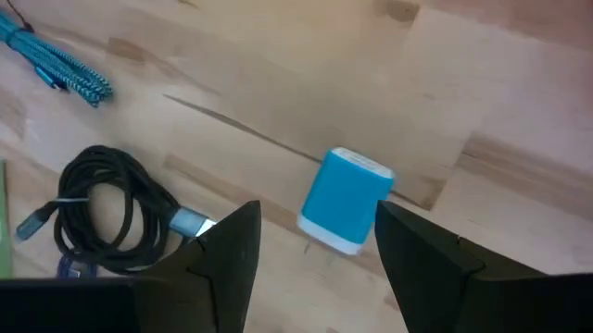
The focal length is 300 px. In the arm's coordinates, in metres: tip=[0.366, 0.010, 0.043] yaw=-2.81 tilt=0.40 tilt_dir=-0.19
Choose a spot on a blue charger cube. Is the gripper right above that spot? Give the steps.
Blue charger cube: at (353, 183)
Where the gripper would land: (345, 190)
Gap right in the picture ≈ 0.004 m
Gap up in the picture ≈ 0.004 m
Picture right, in the arm's axes = (cos(yaw), sin(yaw)) = (cos(-2.81), sin(-2.81)) = (-0.946, -0.326)
Picture up, in the arm's axes = (-sin(yaw), cos(yaw)) = (0.326, -0.946)
Move = gap right × picture right + gap up × picture up = 0.004 × (-0.946, -0.326) + 0.004 × (0.326, -0.946) = (-0.002, -0.005) m
New position = tip + move = (0.366, 0.010) + (-0.002, -0.005) = (0.364, 0.005) m
Length of the move = √((-0.002)² + (-0.005)²) = 0.005 m
Lined up (within 0.02 m)? 0.005 < 0.02, so yes
